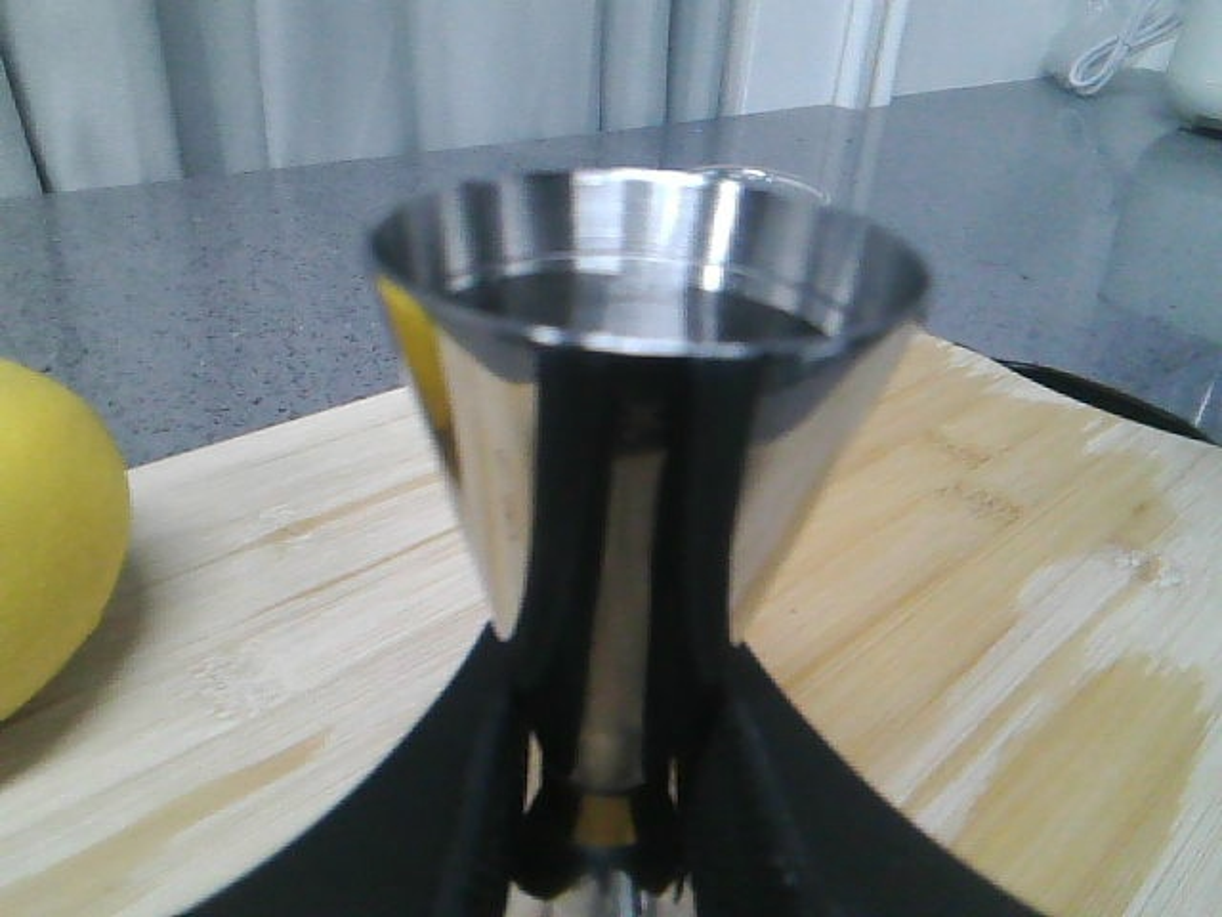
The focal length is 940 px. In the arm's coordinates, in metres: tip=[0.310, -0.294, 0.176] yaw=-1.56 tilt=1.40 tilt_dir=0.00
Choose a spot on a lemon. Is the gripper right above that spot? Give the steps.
Lemon: at (65, 516)
Where the gripper would land: (608, 687)
Gap right in the picture ≈ -0.090 m
Gap up in the picture ≈ 0.046 m
Picture right, in the arm's axes = (cos(yaw), sin(yaw)) = (cos(-1.56), sin(-1.56)) = (0.011, -1.000)
Picture up, in the arm's axes = (-sin(yaw), cos(yaw)) = (1.000, 0.011)
Move = gap right × picture right + gap up × picture up = -0.090 × (0.011, -1.000) + 0.046 × (1.000, 0.011) = (0.045, 0.091) m
New position = tip + move = (0.310, -0.294) + (0.045, 0.091) = (0.355, -0.203) m
Length of the move = √(0.045² + 0.091²) = 0.102 m
Lined up (within 0.02 m)? 0.102 ≥ 0.02, so no
